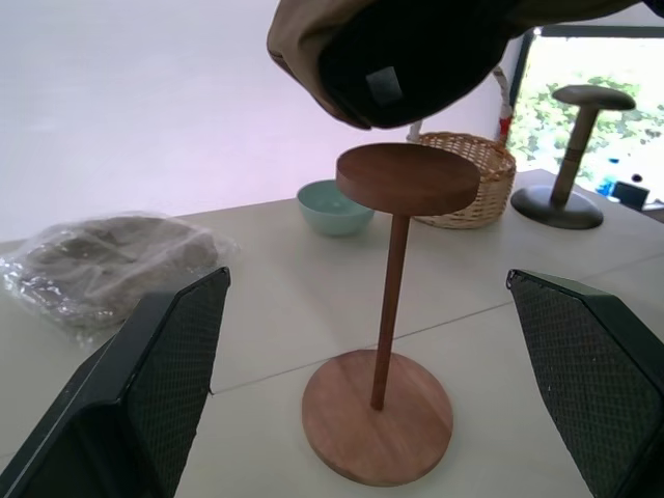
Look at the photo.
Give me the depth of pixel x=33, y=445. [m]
Around 0.054 meters
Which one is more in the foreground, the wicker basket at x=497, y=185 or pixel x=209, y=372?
Pixel x=209, y=372
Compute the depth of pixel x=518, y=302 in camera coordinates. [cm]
Around 10.4 centimeters
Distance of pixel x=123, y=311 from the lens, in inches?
Around 16.2 inches
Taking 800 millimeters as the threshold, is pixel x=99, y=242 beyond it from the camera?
Nope
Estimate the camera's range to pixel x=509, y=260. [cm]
Around 60.5 centimeters
